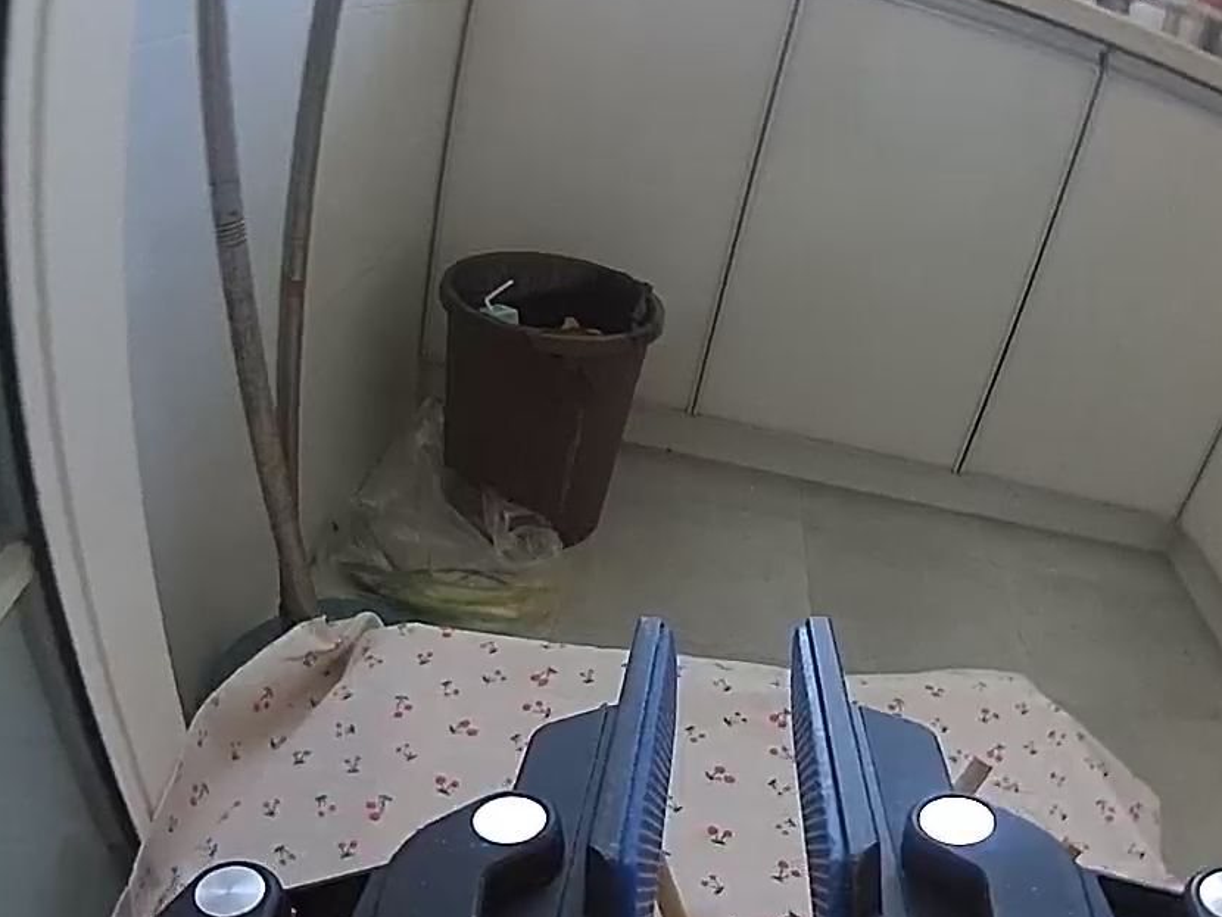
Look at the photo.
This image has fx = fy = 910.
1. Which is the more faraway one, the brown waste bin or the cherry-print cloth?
the brown waste bin
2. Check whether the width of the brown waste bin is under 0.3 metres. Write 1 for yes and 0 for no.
1
